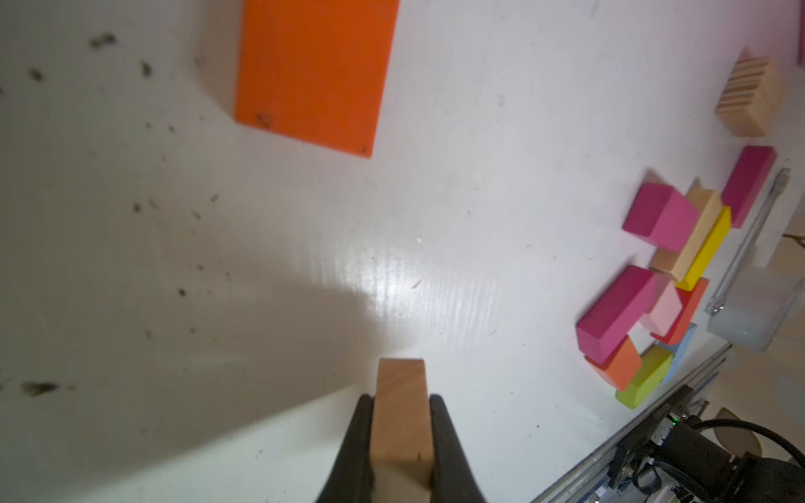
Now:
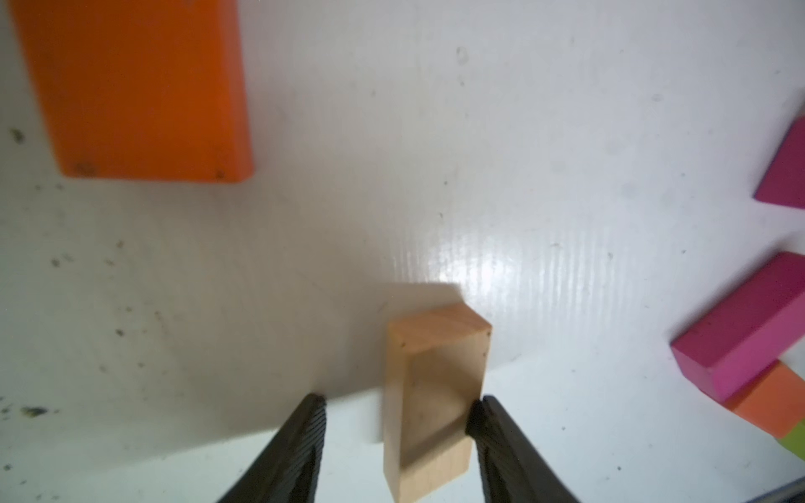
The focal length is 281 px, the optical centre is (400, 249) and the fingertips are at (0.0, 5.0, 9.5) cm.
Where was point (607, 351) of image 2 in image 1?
[543, 330]
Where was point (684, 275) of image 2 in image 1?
[587, 276]
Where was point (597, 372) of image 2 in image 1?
[536, 346]
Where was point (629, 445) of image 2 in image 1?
[545, 407]
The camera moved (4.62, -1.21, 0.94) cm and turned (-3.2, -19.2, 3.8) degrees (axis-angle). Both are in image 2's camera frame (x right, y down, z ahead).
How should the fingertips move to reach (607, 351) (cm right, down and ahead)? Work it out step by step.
In image 1: (543, 330)
Lens distortion: small
Corrected for the turn = (543, 330) rotated by (3.2, 19.2, -3.8) degrees = (695, 318)
Disparity in x = 695 - 607 = 88 px
Pixels from centre = 695 - 400 = 295 px
Depth = (focal length · move right - pixels from centre · move ahead) / disparity = (281 · 4.62 - 295 · 0.94) / 88 = (1298.22 - 277.3) / 88 = 1020.92 / 88 = 11.6 cm
Right of the camera ≈ 8.6 cm
Down from the camera ≈ 3.9 cm
From the fingertips = (right, down, depth) - fingertips = (8.6, 3.9, 11.6) - (0.0, 5.0, 9.5) = (8.6, -1.1, 2.1) cm
Between the fingers? no
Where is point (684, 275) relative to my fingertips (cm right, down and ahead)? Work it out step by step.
In image 1: (587, 276)
Lens distortion: small
Corrected for the turn = (587, 276) rotated by (3.2, 19.2, -3.8) degrees = (771, 246)
Disparity in x = 771 - 684 = 87 px
Pixels from centre = 771 - 400 = 371 px
Depth = (focal length · move right - pixels from centre · move ahead) / disparity = (281 · 4.62 - 371 · 0.94) / 87 = (1298.22 - 348.74) / 87 = 949.48 / 87 = 10.9 cm
Right of the camera = (x - centre x) · depth / focal length = (684 - 400) · 10.9 / 281 = 11.0 cm
Down from the camera = (y - centre y) · depth / focal length = (275 - 249) · 10.9 / 281 = 1.0 cm
From the fingertips = (right, down, depth) - fingertips = (11.0, 1.0, 10.9) - (0.0, 5.0, 9.5) = (11.0, -4.0, 1.4) cm
Between the fingers? no
